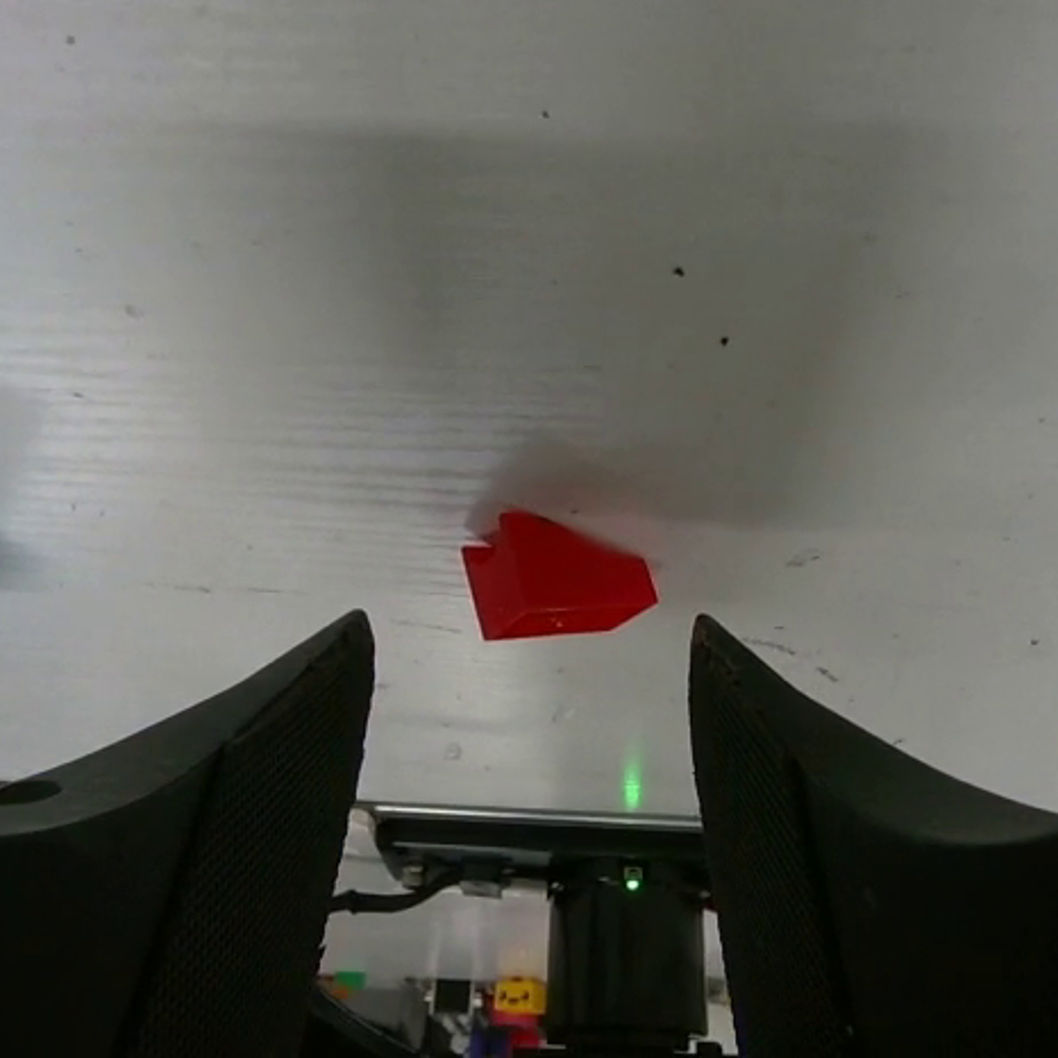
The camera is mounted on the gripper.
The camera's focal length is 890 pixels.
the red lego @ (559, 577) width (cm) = 2.1
